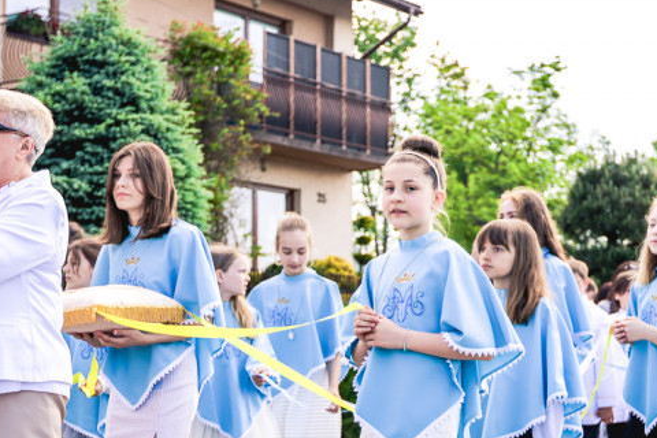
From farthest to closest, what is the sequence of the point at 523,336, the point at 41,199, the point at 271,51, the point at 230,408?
the point at 271,51 → the point at 230,408 → the point at 523,336 → the point at 41,199

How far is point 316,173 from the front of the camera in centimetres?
2699

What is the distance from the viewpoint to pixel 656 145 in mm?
66327

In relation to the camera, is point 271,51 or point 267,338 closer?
point 267,338

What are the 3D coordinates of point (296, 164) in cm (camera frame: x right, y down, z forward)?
(-68, -114, 2630)

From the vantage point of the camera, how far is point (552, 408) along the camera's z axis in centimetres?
597

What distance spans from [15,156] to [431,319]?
5.81 ft

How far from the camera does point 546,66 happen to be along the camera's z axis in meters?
38.2

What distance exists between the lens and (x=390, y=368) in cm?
483

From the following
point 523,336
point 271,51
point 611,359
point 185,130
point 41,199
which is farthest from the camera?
point 271,51

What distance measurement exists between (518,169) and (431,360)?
32938mm

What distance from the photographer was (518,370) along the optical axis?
5.93 meters

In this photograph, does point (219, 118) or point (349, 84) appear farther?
point (349, 84)

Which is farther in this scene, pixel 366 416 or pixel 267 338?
pixel 267 338

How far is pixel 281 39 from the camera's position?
2516 cm

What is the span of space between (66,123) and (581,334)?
1165 centimetres

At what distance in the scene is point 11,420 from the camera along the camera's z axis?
4.57 meters

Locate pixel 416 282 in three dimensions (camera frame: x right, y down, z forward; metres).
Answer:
(0.35, 0.26, 4.92)

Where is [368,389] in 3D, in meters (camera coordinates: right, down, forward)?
(0.16, 0.68, 4.87)

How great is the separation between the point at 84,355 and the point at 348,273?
44.6 feet

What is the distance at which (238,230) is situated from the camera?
932 inches

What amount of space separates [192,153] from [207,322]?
12529 millimetres

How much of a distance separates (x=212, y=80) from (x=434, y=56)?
922 inches
